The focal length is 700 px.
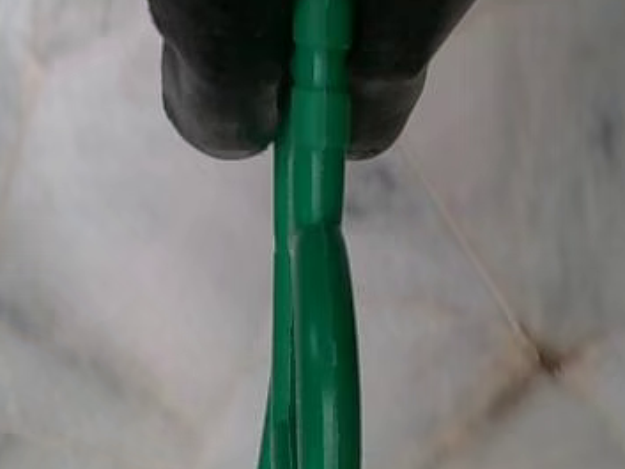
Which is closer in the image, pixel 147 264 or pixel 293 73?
pixel 293 73

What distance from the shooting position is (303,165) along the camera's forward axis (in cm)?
6.7

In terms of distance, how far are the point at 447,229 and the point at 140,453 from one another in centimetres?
36.7

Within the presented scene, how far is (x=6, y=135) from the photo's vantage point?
64.5 cm

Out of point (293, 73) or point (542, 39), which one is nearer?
point (293, 73)

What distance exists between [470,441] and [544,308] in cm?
14.4

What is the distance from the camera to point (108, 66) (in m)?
0.632

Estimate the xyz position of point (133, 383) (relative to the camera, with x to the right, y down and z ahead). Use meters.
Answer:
(-0.173, 0.143, 0.682)

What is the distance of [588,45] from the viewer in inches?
24.85

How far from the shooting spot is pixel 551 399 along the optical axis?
2.229 feet

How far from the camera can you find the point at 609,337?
67.1 cm

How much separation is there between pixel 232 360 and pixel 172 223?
0.142 m

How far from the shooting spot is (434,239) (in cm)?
65.9

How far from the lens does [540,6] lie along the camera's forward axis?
0.624m

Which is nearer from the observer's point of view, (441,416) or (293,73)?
(293,73)

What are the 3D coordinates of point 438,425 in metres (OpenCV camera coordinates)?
(0.118, 0.180, 0.683)

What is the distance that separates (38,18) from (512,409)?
1.883 ft
